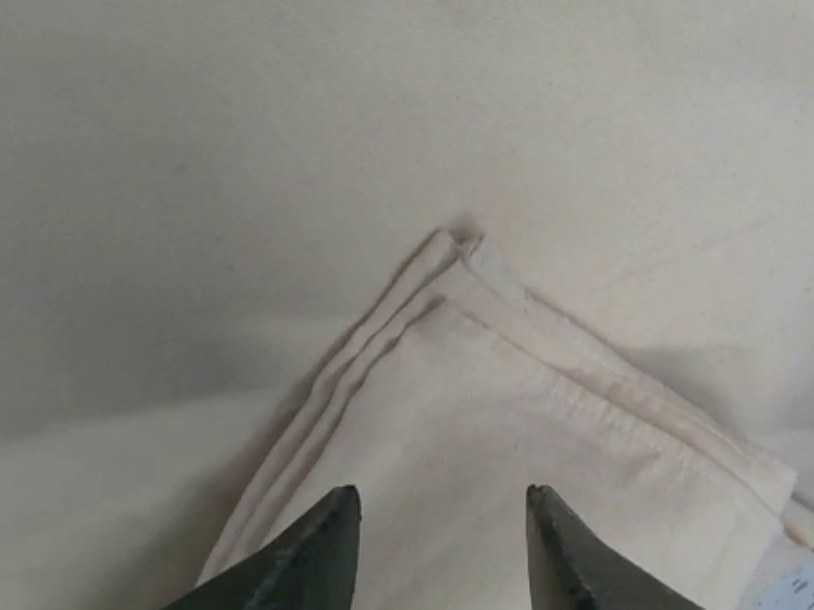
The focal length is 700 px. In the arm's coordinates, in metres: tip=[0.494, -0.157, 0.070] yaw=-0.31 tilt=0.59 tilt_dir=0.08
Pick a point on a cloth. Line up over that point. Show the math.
Cloth: pixel (464, 394)
Spot straight below the gripper: (365, 396)
Gap right in the picture ≈ 0.028 m
Gap up in the picture ≈ -0.010 m
Picture right, in the arm's axes = (cos(yaw), sin(yaw)) = (cos(-0.31), sin(-0.31)) = (0.952, -0.305)
Picture up, in the arm's axes = (-sin(yaw), cos(yaw)) = (0.305, 0.952)
Move = gap right × picture right + gap up × picture up = 0.028 × (0.952, -0.305) + (-0.010) × (0.305, 0.952) = (0.024, -0.018) m
New position = tip + move = (0.494, -0.157) + (0.024, -0.018) = (0.518, -0.175) m
Distance to move = √(0.024² + (-0.018)²) = 0.030 m
Already lined up (within 0.02 m)? 0.030 ≥ 0.02, so no
